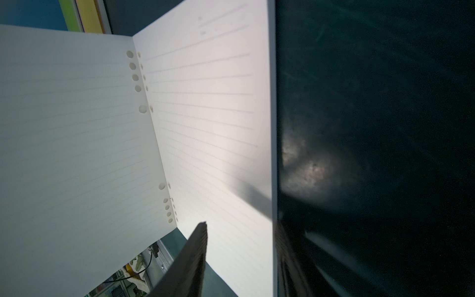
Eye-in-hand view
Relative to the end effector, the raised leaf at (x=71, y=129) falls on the left.
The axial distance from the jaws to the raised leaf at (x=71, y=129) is 0.05 m.
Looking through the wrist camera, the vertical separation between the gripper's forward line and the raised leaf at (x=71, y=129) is 0.04 m up.
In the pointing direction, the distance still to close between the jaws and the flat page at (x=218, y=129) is 0.03 m.
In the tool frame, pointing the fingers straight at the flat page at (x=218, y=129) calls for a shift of 0.01 m left and 0.05 m up.
